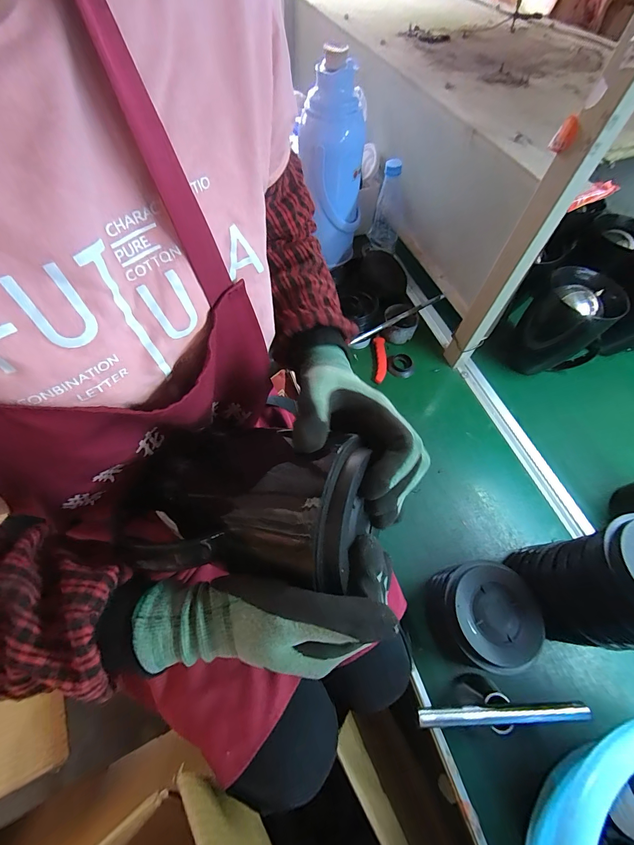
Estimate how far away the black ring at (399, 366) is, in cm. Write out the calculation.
Edge pixels: (387, 365), (413, 365)
Physical span ≈ 5.5 cm
Span in pixels = 413 - 387 = 26 px
Focal length ≈ 340 px
Depth = focal length · physical span / span in pixels = 340 · 5.5 / 26 = 71.9 cm
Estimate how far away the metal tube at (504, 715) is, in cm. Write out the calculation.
Edge pixels: (417, 719), (592, 714)
Physical span ≈ 19.7 cm
Span in pixels = √((592 - 417)² + (719 - 714)²) = 175 px
Depth = focal length · physical span / span in pixels = 340 · 19.7 / 175 = 38.3 cm
